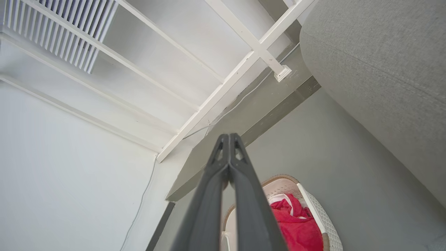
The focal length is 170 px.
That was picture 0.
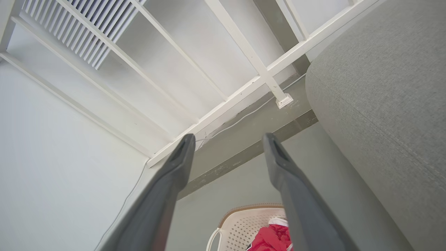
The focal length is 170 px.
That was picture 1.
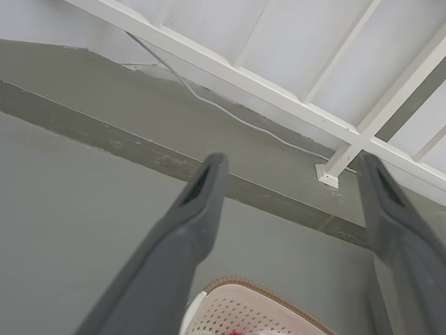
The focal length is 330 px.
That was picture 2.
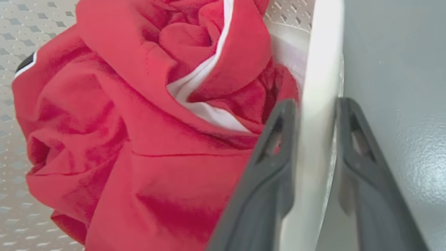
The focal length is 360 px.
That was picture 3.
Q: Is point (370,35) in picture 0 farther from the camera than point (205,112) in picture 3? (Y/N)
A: Y
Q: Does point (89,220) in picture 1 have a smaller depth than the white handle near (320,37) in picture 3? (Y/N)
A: N
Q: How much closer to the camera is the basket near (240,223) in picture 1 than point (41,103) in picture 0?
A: 27.0 centimeters
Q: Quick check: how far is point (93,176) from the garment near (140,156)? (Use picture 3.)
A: 5.6 centimeters
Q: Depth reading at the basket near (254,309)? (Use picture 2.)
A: 53.0 centimeters
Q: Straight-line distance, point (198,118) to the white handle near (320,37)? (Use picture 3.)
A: 8.5 centimeters
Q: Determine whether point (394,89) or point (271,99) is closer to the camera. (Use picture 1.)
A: point (394,89)
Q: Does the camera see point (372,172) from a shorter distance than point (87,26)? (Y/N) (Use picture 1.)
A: Y
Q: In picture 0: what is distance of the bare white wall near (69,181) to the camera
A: 83.8 centimeters
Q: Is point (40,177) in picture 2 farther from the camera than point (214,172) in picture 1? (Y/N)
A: N
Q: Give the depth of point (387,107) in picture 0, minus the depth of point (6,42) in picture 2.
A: -57.3 centimeters
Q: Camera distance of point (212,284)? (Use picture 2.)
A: 49.5 centimeters
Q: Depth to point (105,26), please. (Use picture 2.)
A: 86.9 centimeters
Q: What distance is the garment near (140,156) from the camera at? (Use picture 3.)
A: 17.7 centimeters
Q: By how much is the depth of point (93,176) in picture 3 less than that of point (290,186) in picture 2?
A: 64.4 centimeters
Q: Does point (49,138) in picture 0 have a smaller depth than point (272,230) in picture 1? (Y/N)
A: N
